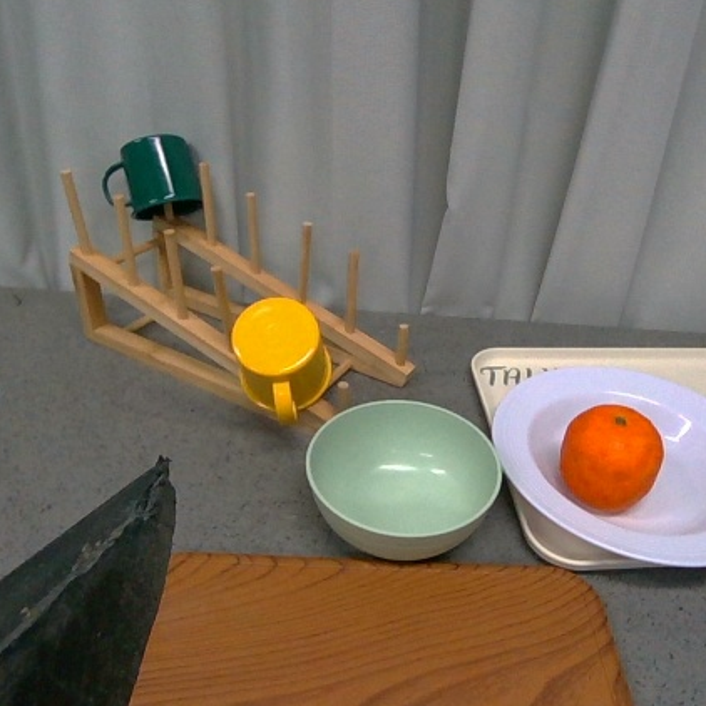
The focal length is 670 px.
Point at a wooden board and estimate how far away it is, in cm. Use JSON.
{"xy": [372, 663], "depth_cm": 38.0}
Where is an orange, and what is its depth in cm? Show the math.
Position in the image: (613, 457)
Edges: (586, 504), (634, 409)
Size in the image = √((634 - 586)² + (504 - 409)²) = 106 px
Real size ≈ 7.9 cm
Depth = focal length × real size / size in the image = 670 × 7.9 / 106 = 49.9 cm
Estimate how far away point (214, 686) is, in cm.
36.3
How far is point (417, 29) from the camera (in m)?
0.595
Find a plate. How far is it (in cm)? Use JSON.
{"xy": [705, 494], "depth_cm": 52.8}
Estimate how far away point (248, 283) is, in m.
0.659
